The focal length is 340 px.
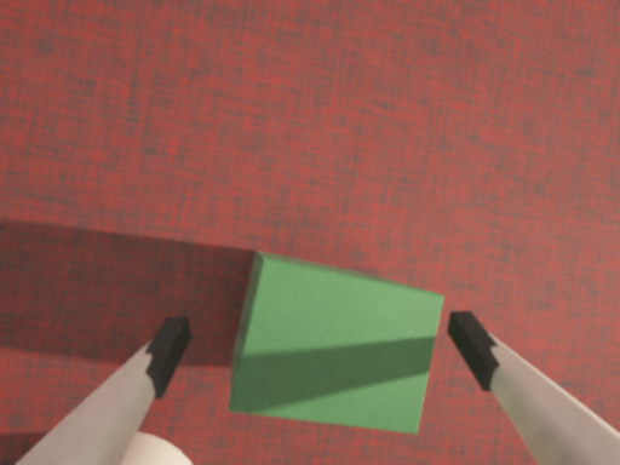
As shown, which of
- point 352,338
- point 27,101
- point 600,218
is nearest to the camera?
point 352,338

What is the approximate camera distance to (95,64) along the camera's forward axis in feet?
0.524

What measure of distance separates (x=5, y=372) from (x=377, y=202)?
0.194 m

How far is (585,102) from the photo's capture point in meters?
0.214

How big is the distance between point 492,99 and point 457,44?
3.9 cm

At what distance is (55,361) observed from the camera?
155mm

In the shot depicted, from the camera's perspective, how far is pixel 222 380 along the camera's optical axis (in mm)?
169

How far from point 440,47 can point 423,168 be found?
71 mm

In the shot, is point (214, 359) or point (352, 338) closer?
point (352, 338)

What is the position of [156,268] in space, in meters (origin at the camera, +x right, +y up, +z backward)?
(-0.074, -0.017, -0.164)

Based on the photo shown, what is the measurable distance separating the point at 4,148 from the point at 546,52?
0.982 feet

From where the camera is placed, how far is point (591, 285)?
213 millimetres

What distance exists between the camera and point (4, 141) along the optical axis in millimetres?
152

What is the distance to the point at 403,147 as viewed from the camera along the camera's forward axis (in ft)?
0.622

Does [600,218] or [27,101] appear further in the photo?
[600,218]

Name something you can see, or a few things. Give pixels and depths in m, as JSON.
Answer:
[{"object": "box", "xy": [332, 345], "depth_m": 0.118}]

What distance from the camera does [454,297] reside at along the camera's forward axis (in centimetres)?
19.5

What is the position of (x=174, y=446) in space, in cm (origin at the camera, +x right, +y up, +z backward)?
(-6.6, -10.4, -16.5)
